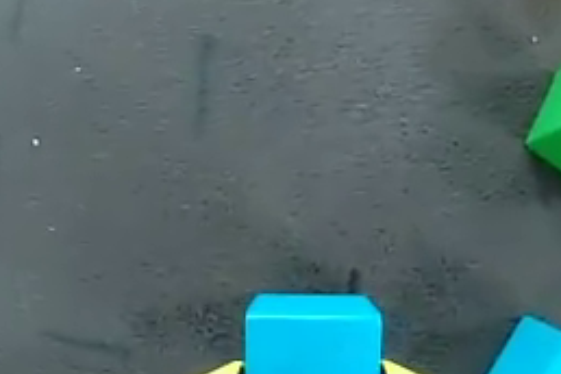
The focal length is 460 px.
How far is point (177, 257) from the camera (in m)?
0.137
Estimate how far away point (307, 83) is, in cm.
13.7
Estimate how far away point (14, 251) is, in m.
0.141
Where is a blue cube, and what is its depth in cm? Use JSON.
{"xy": [312, 342], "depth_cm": 9.7}
